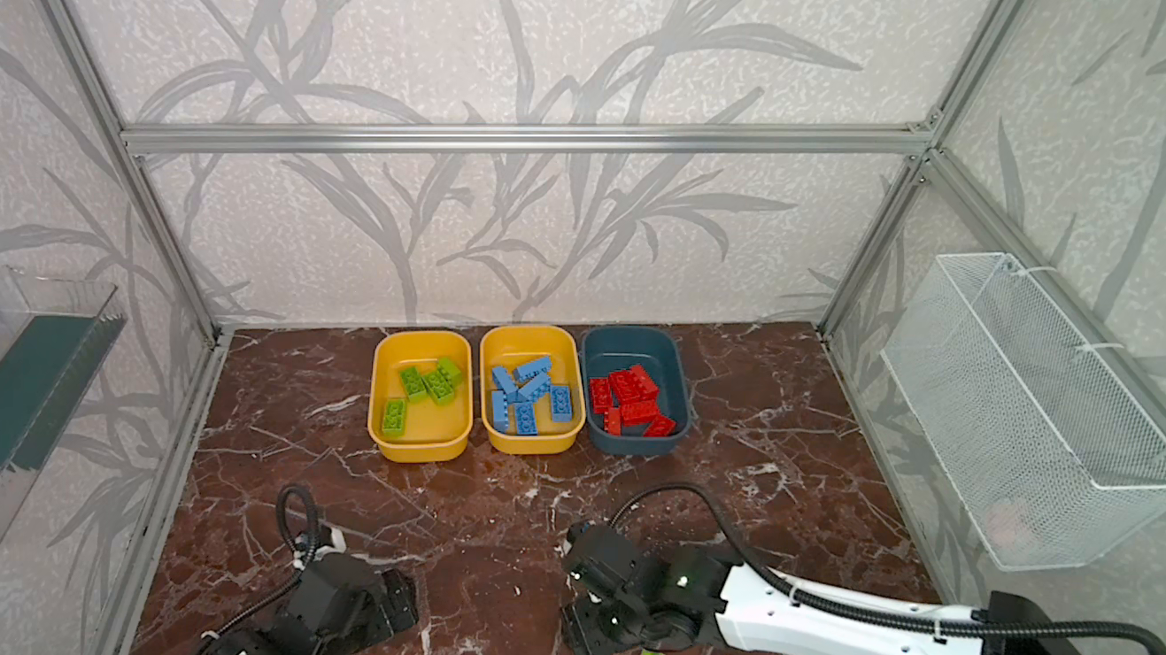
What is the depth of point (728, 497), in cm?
100.5
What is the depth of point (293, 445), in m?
1.067
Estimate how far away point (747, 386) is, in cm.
115.3
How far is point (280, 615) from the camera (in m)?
0.605
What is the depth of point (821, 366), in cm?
117.9
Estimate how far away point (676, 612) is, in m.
0.570
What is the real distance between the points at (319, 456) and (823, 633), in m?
0.775
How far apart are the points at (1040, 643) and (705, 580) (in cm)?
22.6
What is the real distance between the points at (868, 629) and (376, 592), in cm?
41.2
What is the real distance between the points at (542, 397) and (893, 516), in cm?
56.6
